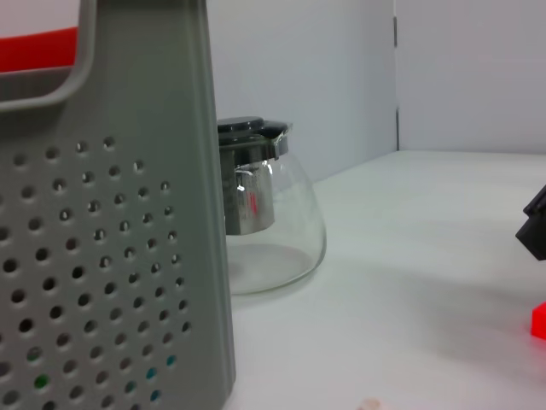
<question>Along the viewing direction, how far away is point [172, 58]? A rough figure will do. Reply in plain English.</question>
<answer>The image puts point [172, 58] at a depth of 20 centimeters.</answer>
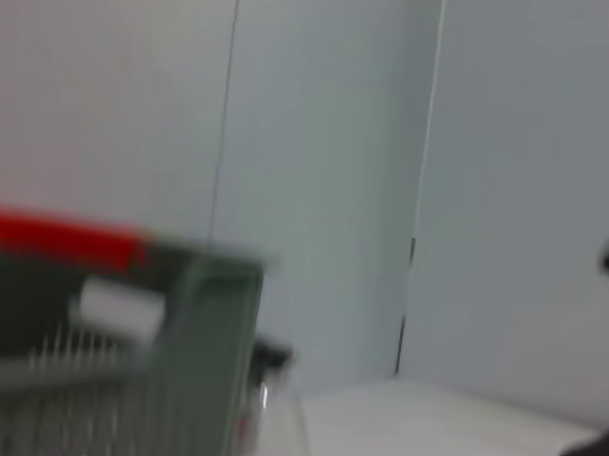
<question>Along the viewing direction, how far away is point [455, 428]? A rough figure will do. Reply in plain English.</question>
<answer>The image puts point [455, 428] at a depth of 75 centimeters.</answer>
